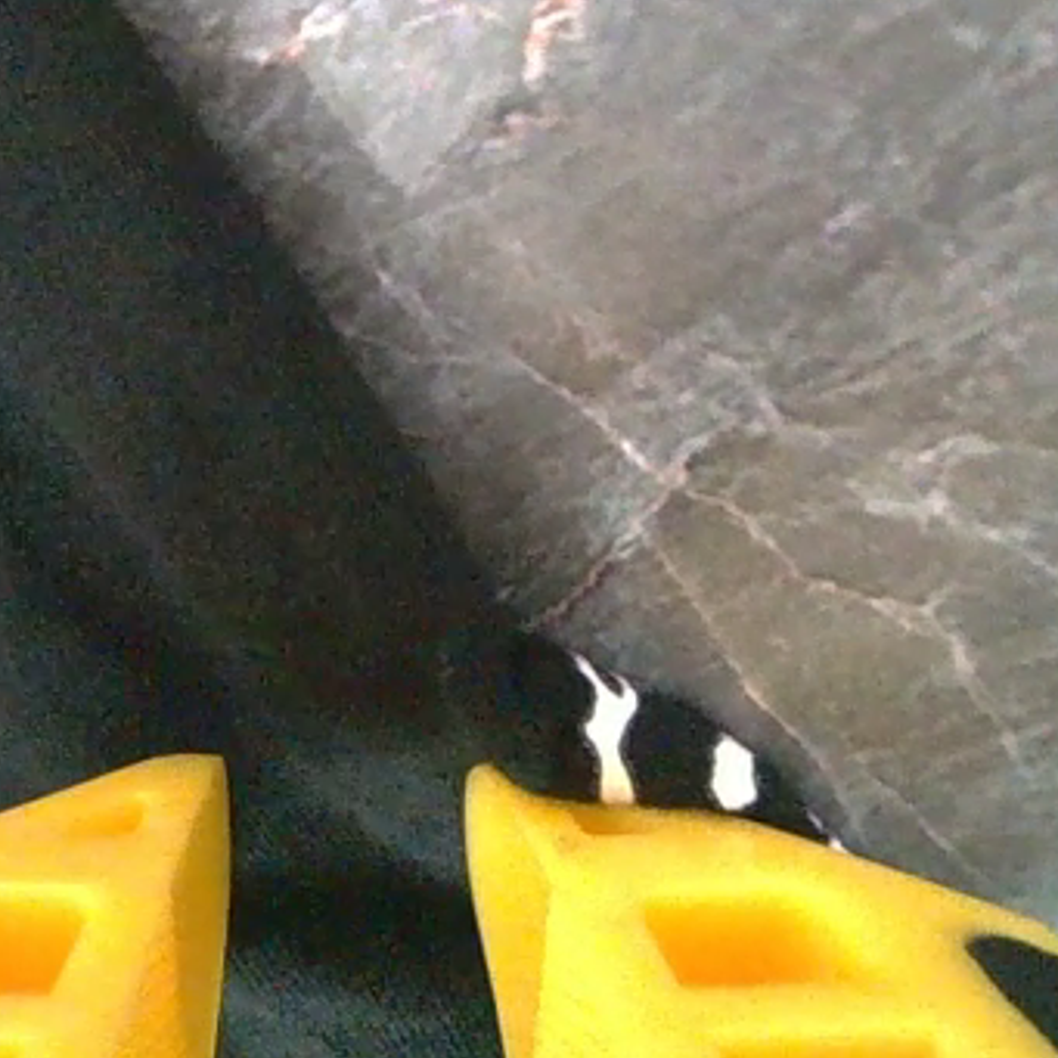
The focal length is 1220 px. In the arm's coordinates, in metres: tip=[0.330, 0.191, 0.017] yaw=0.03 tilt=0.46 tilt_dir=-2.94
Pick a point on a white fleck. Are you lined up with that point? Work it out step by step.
White fleck: pixel (612, 705)
Where the gripper would land: (365, 808)
Error right in the picture ≈ 0.016 m
Error up in the picture ≈ 0.016 m
Picture right, in the arm's axes = (cos(yaw), sin(yaw)) = (cos(0.03), sin(0.03)) = (1.000, 0.030)
Picture up, in the arm's axes = (-sin(yaw), cos(yaw)) = (-0.030, 1.000)
Move = error right × picture right + error up × picture up = 0.016 × (1.000, 0.030) + 0.016 × (-0.030, 1.000) = (0.016, 0.016) m
New position = tip + move = (0.330, 0.191) + (0.016, 0.016) = (0.346, 0.207) m
Distance to move = √(0.016² + 0.016²) = 0.023 m
Lined up (within 0.02 m)? 0.023 ≥ 0.02, so no
